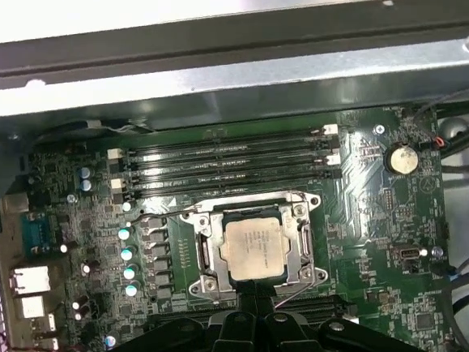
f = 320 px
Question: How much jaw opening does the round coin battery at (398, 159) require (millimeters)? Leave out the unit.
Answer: 24

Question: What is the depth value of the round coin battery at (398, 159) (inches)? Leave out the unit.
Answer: 9.1

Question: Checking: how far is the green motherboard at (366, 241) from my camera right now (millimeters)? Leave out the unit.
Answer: 240

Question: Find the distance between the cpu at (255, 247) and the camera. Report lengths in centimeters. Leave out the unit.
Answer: 23.2

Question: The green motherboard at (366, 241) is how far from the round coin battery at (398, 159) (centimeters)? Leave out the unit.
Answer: 6.5

